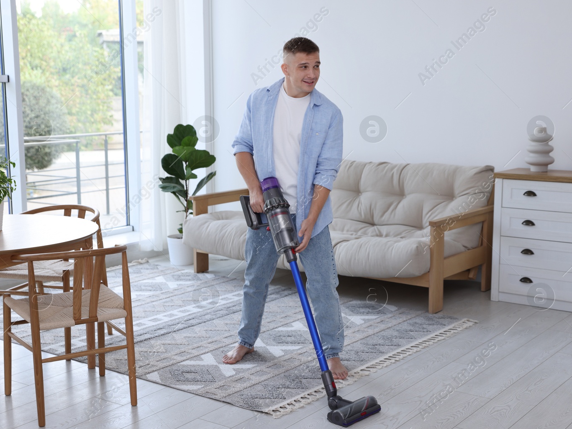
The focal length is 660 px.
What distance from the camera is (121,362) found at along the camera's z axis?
2.90 meters

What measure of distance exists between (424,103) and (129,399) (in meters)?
2.85

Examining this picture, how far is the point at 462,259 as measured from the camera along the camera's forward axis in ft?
12.6

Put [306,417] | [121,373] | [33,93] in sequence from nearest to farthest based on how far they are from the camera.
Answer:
1. [306,417]
2. [121,373]
3. [33,93]

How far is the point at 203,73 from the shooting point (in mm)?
5463

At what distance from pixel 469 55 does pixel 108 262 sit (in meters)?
2.91

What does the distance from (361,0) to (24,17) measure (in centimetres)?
240

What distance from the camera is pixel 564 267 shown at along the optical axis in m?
3.63

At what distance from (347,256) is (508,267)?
950 mm

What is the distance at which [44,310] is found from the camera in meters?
2.39

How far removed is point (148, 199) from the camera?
17.6 feet

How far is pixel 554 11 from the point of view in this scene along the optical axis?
3.89 m

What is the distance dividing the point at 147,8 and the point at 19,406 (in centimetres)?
348

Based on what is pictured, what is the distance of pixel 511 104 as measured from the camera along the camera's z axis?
410 centimetres

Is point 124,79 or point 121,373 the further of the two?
point 124,79

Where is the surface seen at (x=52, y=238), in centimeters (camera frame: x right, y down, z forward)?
(-87, 9, 248)

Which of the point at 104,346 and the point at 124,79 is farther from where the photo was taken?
the point at 124,79

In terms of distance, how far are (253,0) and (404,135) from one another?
169cm

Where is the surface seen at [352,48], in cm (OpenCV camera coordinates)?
(48, -119, 474)

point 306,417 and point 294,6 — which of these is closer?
point 306,417

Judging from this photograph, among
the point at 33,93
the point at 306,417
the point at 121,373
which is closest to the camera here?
the point at 306,417

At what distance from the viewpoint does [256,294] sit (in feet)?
9.20

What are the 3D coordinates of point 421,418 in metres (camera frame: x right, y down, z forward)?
(0.48, 0.72, 2.33)
